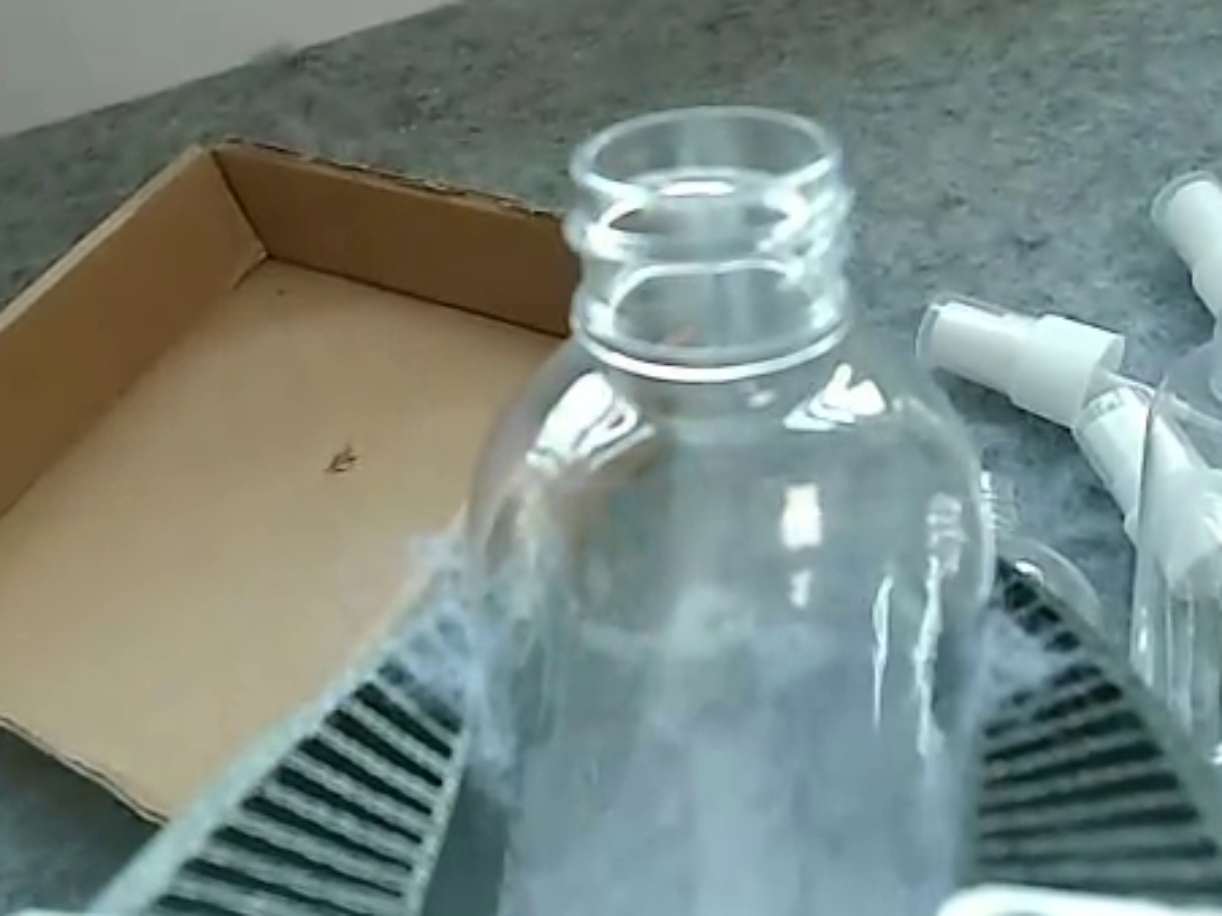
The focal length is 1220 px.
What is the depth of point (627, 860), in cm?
10.9
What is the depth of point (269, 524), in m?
0.294
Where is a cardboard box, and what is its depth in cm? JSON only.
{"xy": [134, 524], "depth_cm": 30.2}
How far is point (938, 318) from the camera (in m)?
0.280
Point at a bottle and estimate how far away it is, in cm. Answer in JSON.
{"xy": [730, 551], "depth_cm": 10.4}
